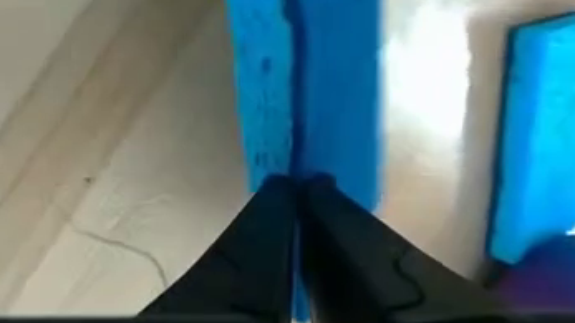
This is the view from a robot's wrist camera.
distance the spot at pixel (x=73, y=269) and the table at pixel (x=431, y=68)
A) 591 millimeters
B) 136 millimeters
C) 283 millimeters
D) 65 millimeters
B
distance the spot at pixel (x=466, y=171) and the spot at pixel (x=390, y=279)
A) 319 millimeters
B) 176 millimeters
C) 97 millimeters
B
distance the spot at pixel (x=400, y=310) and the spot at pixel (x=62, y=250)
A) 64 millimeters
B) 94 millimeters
B
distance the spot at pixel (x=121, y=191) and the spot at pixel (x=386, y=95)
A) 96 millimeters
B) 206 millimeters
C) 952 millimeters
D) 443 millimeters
A
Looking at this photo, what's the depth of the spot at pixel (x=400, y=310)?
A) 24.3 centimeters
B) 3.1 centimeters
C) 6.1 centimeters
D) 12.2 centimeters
C
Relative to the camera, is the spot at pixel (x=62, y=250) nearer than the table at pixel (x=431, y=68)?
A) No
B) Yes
B
